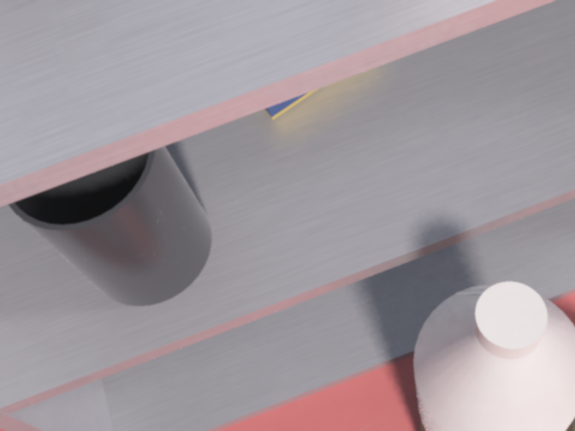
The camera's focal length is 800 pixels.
The distance from the camera to the bottle seen at (499, 363) is 13.8 inches.
The estimated depth of the spot at (221, 339) from the camera is 26.5 inches.
In camera coordinates, the spot at (121, 191) has a depth of 19.9 inches.
Measured from the camera, the spot at (31, 316) is 19.3 inches away.
The scene depth at the spot at (368, 313) is 26.0 inches.
The distance from the camera to the spot at (381, 209) comes out to 18.9 inches.
The z-distance from the camera to the spot at (512, 148) is 19.0 inches.
Along the camera's viewing axis, the spot at (36, 377) is 18.6 inches out.
